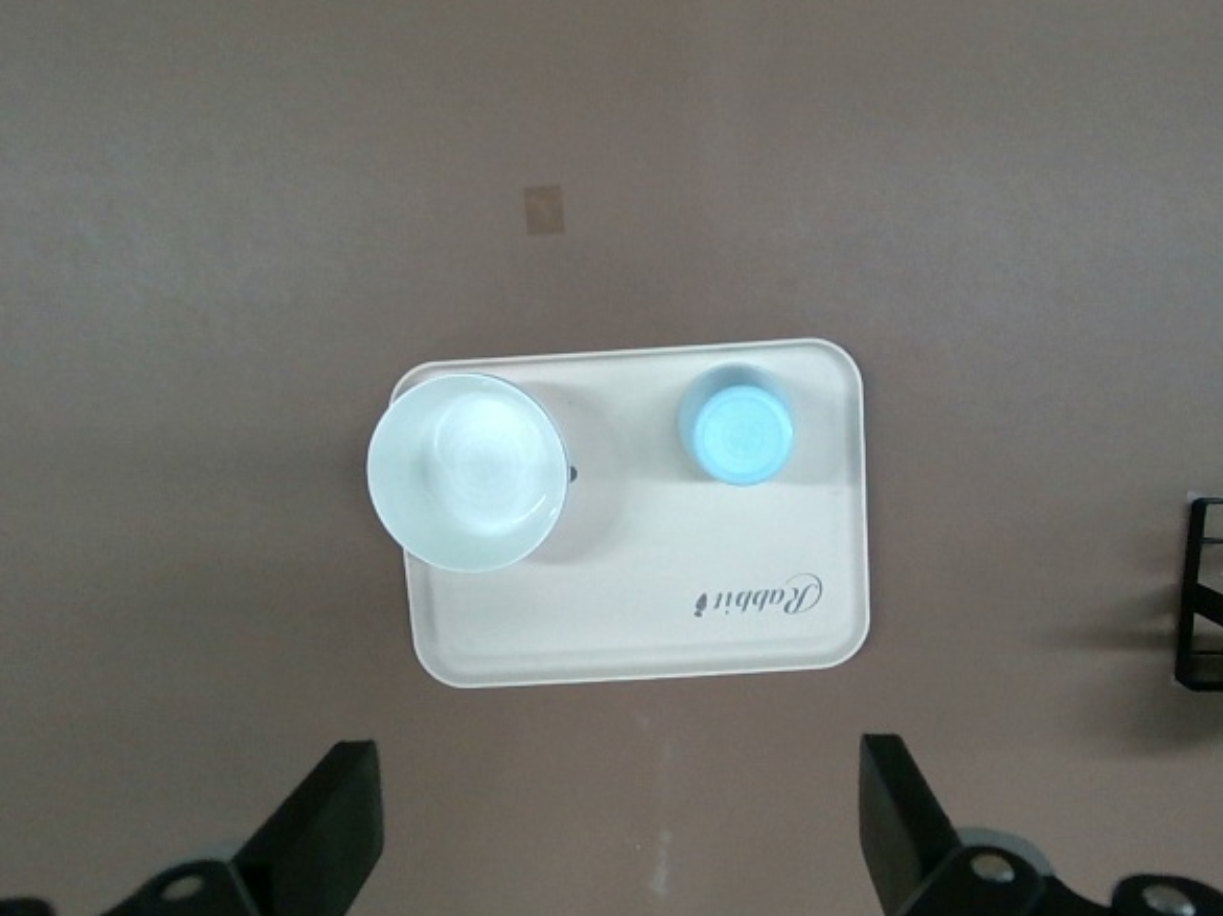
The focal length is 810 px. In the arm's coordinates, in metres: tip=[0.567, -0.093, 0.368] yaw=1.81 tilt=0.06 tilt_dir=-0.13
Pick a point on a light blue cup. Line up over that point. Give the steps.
Light blue cup: pixel (736, 429)
Spot straight below the gripper: (672, 459)
Error right in the image ≈ 0.037 m
Error up in the image ≈ 0.033 m
Image right, in the arm's axes = (cos(yaw), sin(yaw)) = (cos(1.81), sin(1.81)) = (-0.237, 0.972)
Image up, in the arm's axes = (-sin(yaw), cos(yaw)) = (-0.972, -0.237)
Move = error right * image right + error up * image up = 0.037 * (-0.237, 0.972) + 0.033 * (-0.972, -0.237) = (-0.041, 0.028) m
Goal = tip + move = (0.567, -0.093) + (-0.041, 0.028) = (0.526, -0.065) m
Distance to move = sqrt((-0.041)^2 + 0.028^2) = 0.050 m
Lined up before moving (within 0.02 m)? 0.050 >= 0.02, so no
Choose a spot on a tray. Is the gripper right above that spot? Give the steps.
Tray: pixel (628, 605)
Spot straight below the gripper: (672, 459)
Error right in the image ≈ -0.032 m
Error up in the image ≈ -0.098 m
Image right, in the arm's axes = (cos(yaw), sin(yaw)) = (cos(1.81), sin(1.81)) = (-0.237, 0.972)
Image up, in the arm's axes = (-sin(yaw), cos(yaw)) = (-0.972, -0.237)
Move = error right * image right + error up * image up = -0.032 * (-0.237, 0.972) + (-0.098) * (-0.972, -0.237) = (0.103, -0.008) m
Goal = tip + move = (0.567, -0.093) + (0.103, -0.008) = (0.670, -0.101) m
Distance to move = sqrt(0.103^2 + (-0.008)^2) = 0.103 m
Lined up (within 0.02 m)? 0.103 >= 0.02, so no
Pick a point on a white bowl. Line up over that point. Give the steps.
White bowl: pixel (469, 469)
Spot straight below the gripper: (672, 459)
Error right in the image ≈ -0.129 m
Error up in the image ≈ -0.001 m
Image right, in the arm's axes = (cos(yaw), sin(yaw)) = (cos(1.81), sin(1.81)) = (-0.237, 0.972)
Image up, in the arm's axes = (-sin(yaw), cos(yaw)) = (-0.972, -0.237)
Move = error right * image right + error up * image up = -0.129 * (-0.237, 0.972) + (-0.001) * (-0.972, -0.237) = (0.032, -0.125) m
Goal = tip + move = (0.567, -0.093) + (0.032, -0.125) = (0.599, -0.218) m
Distance to move = sqrt(0.032^2 + (-0.125)^2) = 0.129 m
Lined up before moving (within 0.02 m)? 0.129 >= 0.02, so no
